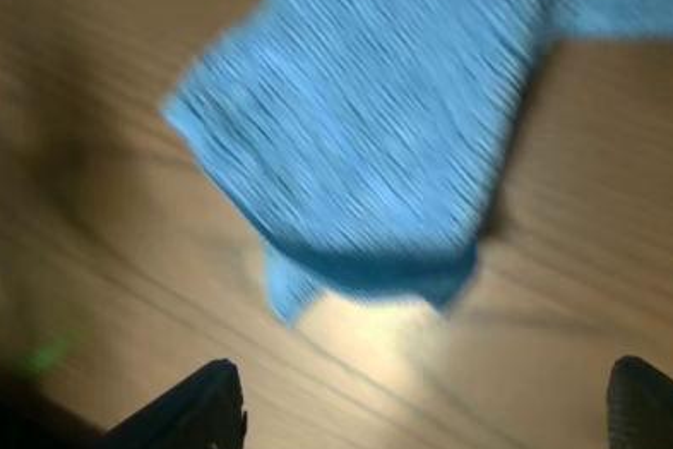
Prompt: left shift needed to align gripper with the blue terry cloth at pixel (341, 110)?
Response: Yes.

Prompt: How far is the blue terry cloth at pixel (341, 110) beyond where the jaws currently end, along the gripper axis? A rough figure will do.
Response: 13 centimetres ahead.

